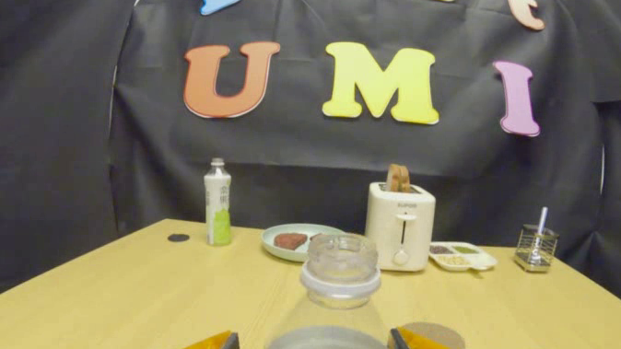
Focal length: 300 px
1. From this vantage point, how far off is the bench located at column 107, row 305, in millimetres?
307
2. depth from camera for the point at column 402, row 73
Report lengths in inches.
33.2
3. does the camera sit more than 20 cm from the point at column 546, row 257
yep
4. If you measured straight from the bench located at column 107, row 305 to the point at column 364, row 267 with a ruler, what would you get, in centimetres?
40.6
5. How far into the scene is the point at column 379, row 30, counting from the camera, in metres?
0.856
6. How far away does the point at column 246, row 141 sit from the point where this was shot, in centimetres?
85.1
